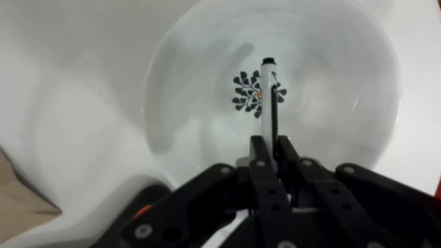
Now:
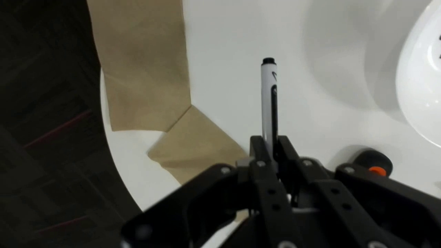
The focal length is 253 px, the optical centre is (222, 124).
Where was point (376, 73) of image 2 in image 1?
[173, 97]
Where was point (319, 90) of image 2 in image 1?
[109, 99]
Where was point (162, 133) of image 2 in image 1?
out of view
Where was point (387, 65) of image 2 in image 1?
[184, 92]
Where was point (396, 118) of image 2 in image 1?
[190, 154]
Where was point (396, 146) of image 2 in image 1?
hidden
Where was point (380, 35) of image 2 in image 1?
[180, 55]
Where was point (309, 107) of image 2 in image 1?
[96, 117]
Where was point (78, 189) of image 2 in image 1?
out of view
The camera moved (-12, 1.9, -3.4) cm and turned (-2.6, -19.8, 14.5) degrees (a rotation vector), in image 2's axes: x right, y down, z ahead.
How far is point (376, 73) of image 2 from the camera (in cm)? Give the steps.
Same point in image 1: (173, 97)
Lens distortion: small
Without the rotation = (173, 97) rotated by (2.6, 19.8, -14.5) degrees = (254, 88)
Parallax in x = 254 − 376 = -122 px
Pixels from centre = 254 − 222 = 32 px
Depth = (focal length × move right − pixels from centre × move ahead) ÷ parallax = (253 × (-12) − 32 × (-3.4)) ÷ (-122) = (-3036 − (-108.8)) ÷ (-122) = -2927.2 ÷ (-122) = 24.0 cm
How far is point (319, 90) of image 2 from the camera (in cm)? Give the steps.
Same point in image 1: (109, 99)
Lens distortion: small
Without the rotation = (109, 99) rotated by (2.6, 19.8, -14.5) degrees = (198, 106)
Parallax in x = 198 − 319 = -121 px
Pixels from centre = 198 − 222 = -24 px
Depth = (focal length × move right − pixels from centre × move ahead) ÷ parallax = (253 × (-12) − (-24) × (-3.4)) ÷ (-121) = (-3036 − 81.6) ÷ (-121) = -3117.6 ÷ (-121) = 25.8 cm
